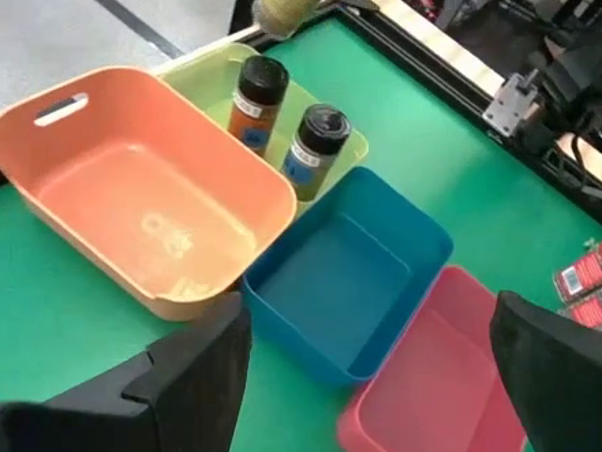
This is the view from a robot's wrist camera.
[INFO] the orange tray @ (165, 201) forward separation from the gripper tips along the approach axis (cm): 30.3
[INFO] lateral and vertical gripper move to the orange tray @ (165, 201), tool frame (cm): left: 16.4; down: 5.2
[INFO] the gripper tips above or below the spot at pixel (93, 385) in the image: above
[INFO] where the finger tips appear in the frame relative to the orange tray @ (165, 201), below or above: below
